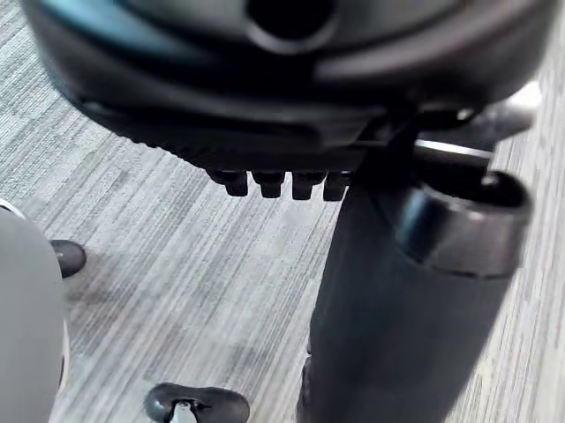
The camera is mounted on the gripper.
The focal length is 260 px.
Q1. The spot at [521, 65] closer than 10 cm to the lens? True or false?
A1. True.

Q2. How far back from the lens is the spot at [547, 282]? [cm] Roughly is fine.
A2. Estimated at 75 cm.

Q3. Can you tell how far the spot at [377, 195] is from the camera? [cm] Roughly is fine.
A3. Roughly 7 cm from the viewpoint.

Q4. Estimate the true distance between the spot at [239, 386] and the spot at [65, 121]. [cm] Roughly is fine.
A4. That's roughly 66 cm.

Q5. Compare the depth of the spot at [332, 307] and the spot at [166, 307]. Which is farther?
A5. The spot at [166, 307] is the farther one.

